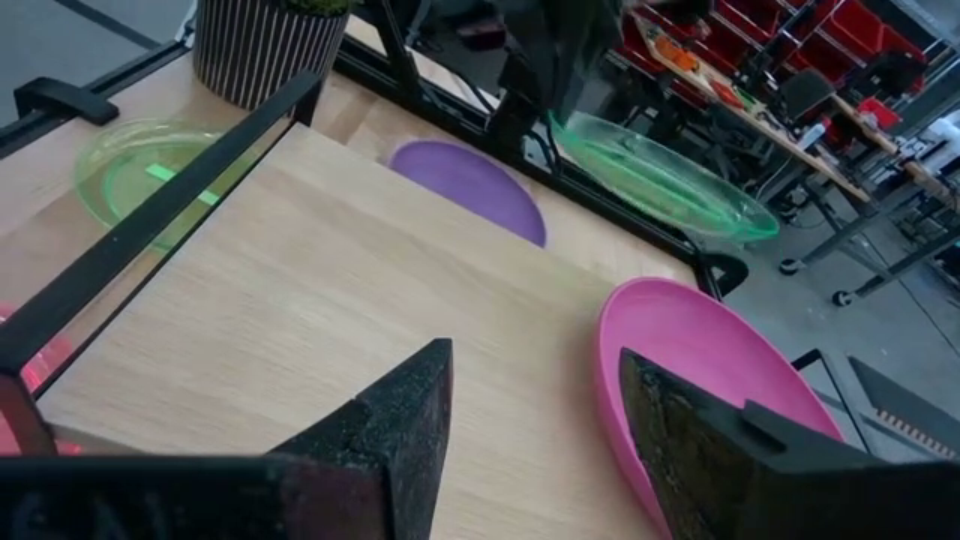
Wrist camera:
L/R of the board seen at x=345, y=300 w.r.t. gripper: Left
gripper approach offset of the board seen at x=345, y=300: 3.7 inches
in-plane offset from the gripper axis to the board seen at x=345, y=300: Left 2.7 inches / down 1.1 inches
